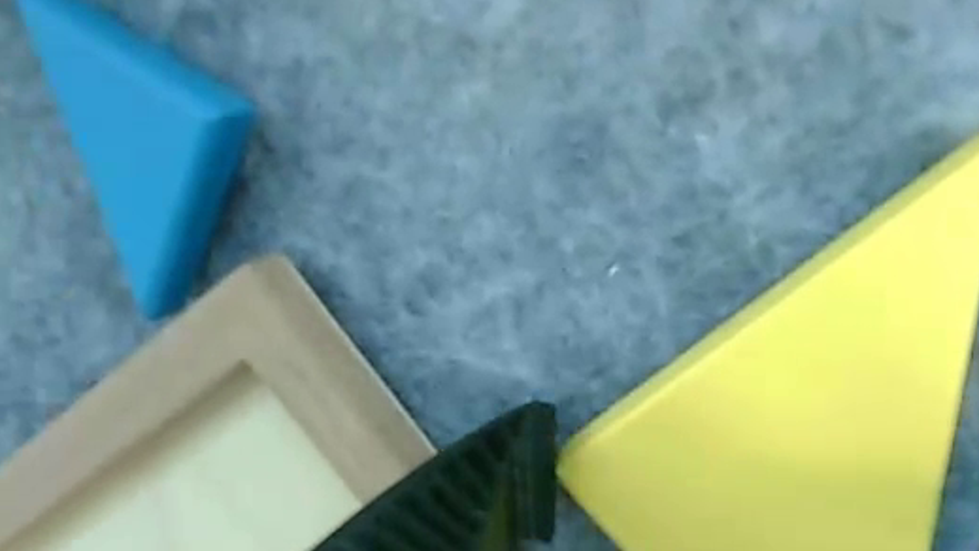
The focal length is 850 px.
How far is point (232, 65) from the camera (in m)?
0.12
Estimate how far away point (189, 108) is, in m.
0.11
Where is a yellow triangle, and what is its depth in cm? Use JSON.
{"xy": [766, 476], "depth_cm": 10.7}
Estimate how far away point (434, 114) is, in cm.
11.2
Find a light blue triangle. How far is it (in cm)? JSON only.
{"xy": [159, 134], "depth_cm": 11.0}
